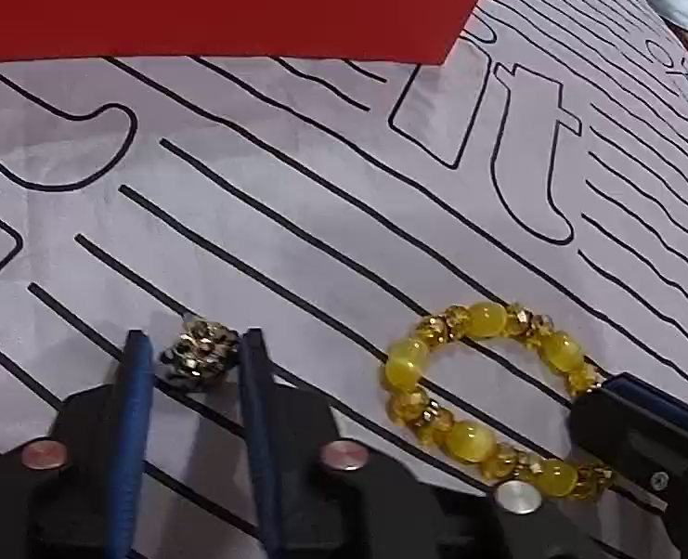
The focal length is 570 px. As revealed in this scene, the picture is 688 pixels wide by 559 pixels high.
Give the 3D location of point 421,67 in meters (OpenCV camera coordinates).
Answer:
(0.033, -0.079, 0.208)

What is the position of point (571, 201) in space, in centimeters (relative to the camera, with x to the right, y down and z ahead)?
(8.9, -2.7, 20.8)

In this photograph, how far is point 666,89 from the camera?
29.3 cm

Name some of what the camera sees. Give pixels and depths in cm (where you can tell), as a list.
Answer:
- small dark metallic ornament (199, 363): 12.3 cm
- bracelet (488, 394)

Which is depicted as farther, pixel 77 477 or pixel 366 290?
pixel 366 290

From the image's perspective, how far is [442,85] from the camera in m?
0.207

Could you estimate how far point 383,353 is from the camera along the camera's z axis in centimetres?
15.0

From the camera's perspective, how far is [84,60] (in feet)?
0.504

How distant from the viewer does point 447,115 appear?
0.659 ft

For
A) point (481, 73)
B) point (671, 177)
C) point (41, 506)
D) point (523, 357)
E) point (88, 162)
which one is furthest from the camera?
point (671, 177)

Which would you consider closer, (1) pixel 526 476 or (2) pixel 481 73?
(1) pixel 526 476

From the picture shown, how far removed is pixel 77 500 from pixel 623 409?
5.53 inches

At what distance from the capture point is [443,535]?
77 mm

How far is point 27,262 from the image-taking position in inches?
4.79

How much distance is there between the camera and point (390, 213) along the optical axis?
171mm

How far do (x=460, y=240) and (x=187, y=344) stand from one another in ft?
0.303

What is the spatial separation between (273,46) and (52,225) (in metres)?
0.096

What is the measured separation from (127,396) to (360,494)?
45 mm
